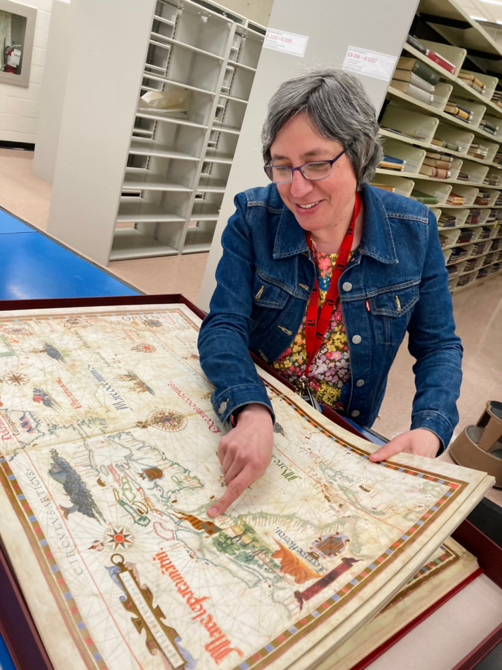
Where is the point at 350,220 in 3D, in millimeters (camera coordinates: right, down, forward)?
(238, -272, 1168)

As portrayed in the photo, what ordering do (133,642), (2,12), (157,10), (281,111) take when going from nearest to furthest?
(133,642), (281,111), (157,10), (2,12)

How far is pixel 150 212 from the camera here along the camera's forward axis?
4629mm

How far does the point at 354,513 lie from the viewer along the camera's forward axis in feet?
2.14

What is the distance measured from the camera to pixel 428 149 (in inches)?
154

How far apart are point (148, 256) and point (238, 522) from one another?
4.10m

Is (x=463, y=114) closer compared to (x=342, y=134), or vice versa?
(x=342, y=134)

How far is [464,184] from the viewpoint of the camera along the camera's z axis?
496 cm

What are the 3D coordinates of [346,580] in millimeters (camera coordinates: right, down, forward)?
(106, 273, 544)

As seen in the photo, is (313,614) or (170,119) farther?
(170,119)

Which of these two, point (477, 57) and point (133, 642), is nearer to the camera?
point (133, 642)

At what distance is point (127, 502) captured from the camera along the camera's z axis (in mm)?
596

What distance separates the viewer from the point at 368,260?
3.74 feet

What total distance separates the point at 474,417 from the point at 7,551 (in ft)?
10.8

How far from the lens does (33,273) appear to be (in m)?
1.49

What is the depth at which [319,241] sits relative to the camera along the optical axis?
1.17 meters

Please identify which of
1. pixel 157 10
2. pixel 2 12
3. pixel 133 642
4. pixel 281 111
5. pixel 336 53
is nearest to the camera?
pixel 133 642

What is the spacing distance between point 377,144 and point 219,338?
1.76 feet

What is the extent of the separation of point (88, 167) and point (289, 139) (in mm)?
3499

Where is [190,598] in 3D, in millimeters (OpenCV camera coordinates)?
(-61, 266, 495)

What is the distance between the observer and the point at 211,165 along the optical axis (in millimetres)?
5418

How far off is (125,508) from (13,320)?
1.61 feet

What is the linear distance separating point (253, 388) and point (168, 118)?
378 cm
